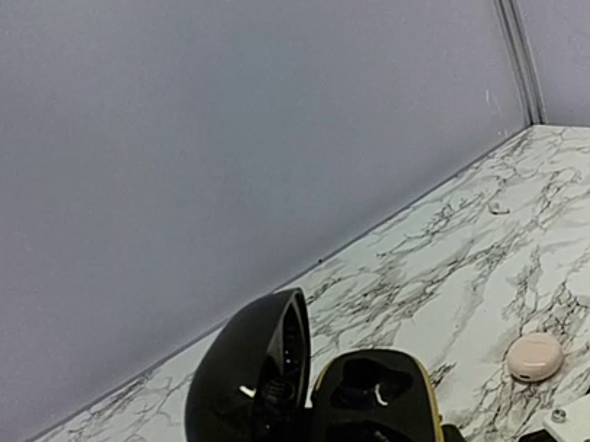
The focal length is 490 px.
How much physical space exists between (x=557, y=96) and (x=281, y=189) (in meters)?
0.582

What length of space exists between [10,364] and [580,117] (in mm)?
1048

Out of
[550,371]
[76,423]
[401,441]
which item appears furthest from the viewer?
[76,423]

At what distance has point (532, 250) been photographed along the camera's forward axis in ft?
1.729

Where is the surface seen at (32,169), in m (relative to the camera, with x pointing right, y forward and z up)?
(-0.333, 0.559, 0.059)

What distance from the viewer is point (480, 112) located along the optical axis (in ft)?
2.793

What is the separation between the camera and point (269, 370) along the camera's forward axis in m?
0.091

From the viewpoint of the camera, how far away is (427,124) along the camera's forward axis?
802mm

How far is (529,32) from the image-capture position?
828 mm

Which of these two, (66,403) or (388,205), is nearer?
(66,403)

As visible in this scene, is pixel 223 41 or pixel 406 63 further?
pixel 406 63

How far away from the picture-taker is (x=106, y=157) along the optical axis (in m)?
0.597

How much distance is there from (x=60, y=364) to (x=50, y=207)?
214 millimetres

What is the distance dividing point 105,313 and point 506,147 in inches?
28.35

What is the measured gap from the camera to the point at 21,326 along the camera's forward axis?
0.581m

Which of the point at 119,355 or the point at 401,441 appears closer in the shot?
the point at 401,441

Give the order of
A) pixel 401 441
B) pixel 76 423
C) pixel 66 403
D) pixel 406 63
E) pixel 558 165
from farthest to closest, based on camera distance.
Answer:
pixel 406 63 > pixel 558 165 > pixel 66 403 > pixel 76 423 > pixel 401 441

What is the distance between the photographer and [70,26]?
544 mm

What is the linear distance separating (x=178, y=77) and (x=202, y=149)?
101mm

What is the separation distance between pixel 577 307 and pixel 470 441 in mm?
176

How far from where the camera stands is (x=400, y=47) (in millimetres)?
752

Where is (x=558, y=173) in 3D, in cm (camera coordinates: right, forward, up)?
(39.3, 65.7, 6.8)

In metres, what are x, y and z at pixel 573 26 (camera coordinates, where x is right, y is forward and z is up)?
(0.495, 0.733, 0.350)
